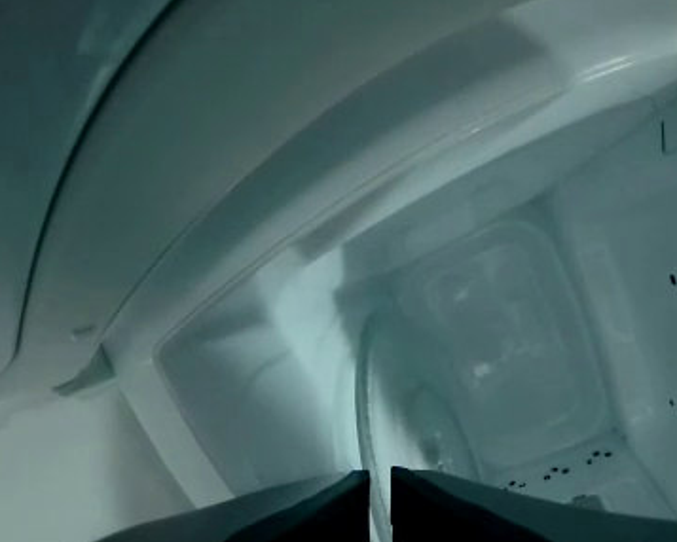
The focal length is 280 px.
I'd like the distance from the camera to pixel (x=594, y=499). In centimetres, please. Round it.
15 centimetres
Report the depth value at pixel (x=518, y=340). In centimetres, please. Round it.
24 centimetres
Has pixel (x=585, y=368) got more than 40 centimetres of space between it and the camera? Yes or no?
no
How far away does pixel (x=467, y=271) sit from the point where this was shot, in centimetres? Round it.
26 centimetres
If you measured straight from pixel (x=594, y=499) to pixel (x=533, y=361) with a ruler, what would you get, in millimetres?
156 millimetres
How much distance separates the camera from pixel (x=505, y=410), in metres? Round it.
0.25 metres
